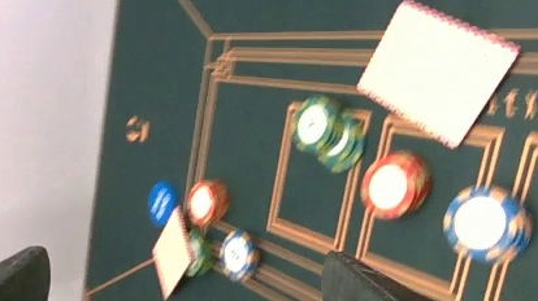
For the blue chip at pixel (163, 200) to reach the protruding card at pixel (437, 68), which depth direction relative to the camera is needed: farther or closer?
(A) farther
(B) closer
B
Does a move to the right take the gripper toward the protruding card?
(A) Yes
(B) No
A
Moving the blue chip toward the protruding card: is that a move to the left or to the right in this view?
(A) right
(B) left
A
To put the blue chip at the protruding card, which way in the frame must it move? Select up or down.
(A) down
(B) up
B
